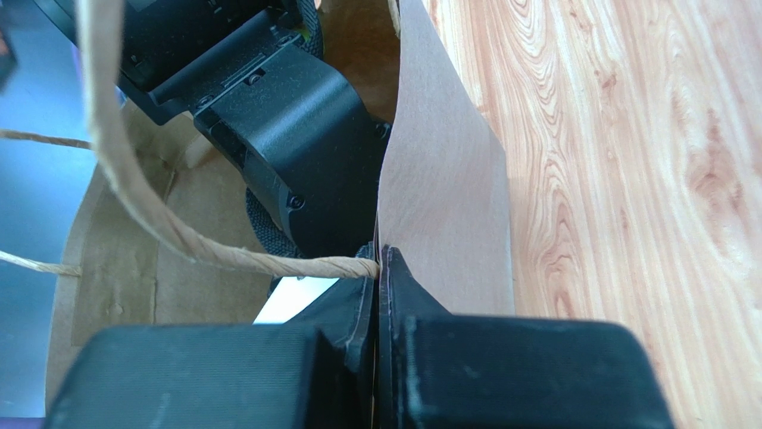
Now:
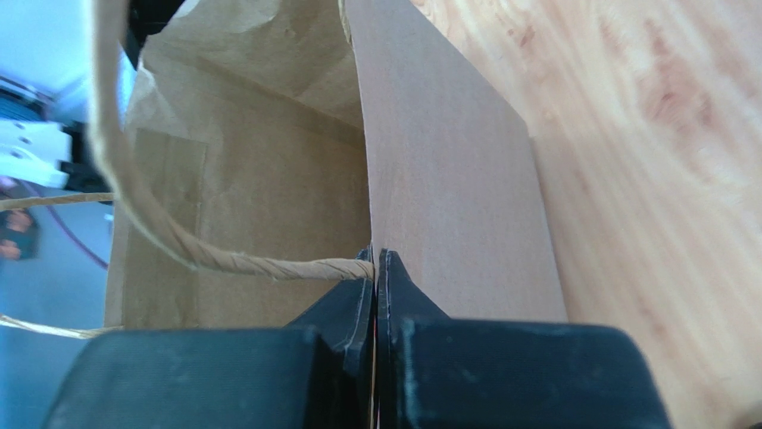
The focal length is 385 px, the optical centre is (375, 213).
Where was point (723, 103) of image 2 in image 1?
[750, 197]
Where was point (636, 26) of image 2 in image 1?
[700, 110]
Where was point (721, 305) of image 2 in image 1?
[710, 358]
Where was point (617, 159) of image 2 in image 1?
[657, 212]
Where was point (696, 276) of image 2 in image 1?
[696, 328]
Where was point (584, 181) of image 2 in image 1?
[626, 220]
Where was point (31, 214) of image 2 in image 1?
[6, 43]
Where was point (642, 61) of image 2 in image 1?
[698, 140]
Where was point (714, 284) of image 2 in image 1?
[709, 339]
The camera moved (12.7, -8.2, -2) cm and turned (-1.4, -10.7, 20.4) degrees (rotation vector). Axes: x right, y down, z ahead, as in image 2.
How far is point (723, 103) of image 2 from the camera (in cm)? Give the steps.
In image 1: (750, 197)
Lens distortion: small
With the camera's turn undone = (750, 197) rotated by (1.4, 10.7, -20.4) degrees = (884, 6)
Parallax in x = 884 - 723 = 161 px
Pixels from centre = 884 - 375 = 509 px
Depth = (focal length * move right - pixels from centre * move ahead) / parallax = (385 * 12.7 - 509 * (-2)) / 161 = (4889.5 - (-1018)) / 161 = 5907.5 / 161 = 36.7 cm
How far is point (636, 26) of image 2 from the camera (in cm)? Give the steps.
In image 1: (700, 110)
Lens distortion: small
With the camera's turn undone = (700, 110) rotated by (1.4, 10.7, -20.4) degrees = (775, -65)
Parallax in x = 775 - 636 = 139 px
Pixels from centre = 775 - 375 = 400 px
Depth = (focal length * move right - pixels from centre * move ahead) / parallax = (385 * 12.7 - 400 * (-2)) / 139 = (4889.5 - (-800)) / 139 = 5689.5 / 139 = 40.9 cm
